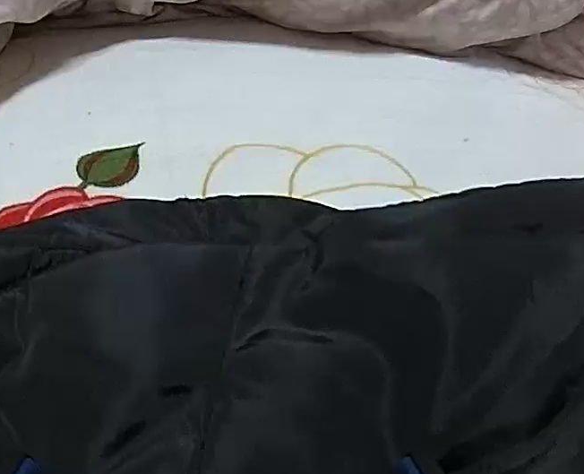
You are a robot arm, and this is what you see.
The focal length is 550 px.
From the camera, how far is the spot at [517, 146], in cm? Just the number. 37.6
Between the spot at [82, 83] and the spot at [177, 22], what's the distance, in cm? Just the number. 12.5
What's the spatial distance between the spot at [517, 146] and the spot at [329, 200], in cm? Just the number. 17.6
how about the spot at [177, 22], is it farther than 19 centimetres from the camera Yes
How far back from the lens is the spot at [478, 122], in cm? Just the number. 38.9
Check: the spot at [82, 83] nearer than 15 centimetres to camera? No
